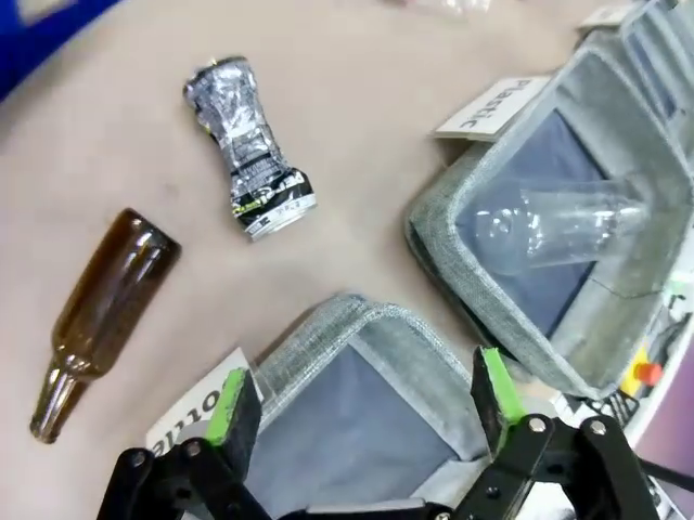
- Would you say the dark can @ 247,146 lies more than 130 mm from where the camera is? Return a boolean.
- true
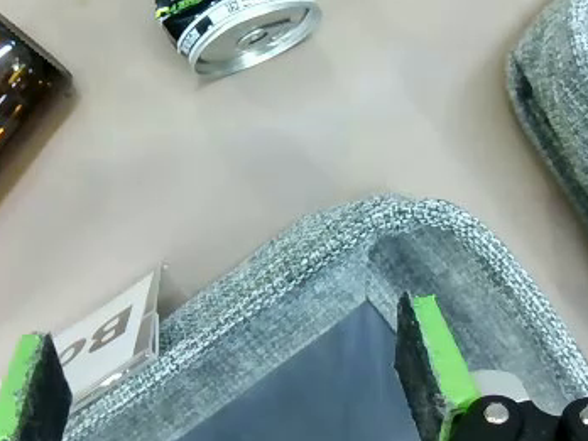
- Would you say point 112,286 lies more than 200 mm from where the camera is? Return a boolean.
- true
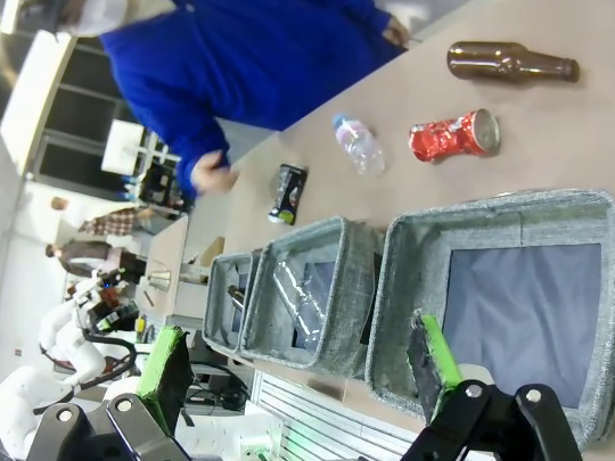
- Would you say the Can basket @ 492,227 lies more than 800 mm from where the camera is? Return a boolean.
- false
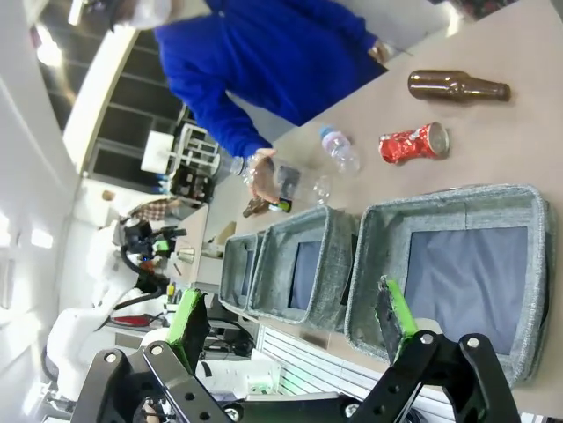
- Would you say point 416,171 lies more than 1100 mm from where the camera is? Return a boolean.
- false
